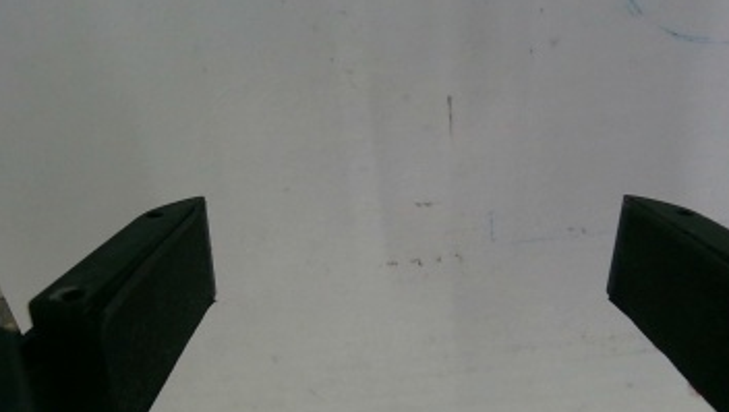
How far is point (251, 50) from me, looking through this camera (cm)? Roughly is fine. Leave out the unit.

17

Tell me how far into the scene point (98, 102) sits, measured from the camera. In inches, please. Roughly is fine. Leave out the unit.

7

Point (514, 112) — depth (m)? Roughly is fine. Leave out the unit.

0.17

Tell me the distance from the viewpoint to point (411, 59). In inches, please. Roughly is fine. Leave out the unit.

7

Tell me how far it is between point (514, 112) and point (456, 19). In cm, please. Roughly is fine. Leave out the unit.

4

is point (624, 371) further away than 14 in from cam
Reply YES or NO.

NO

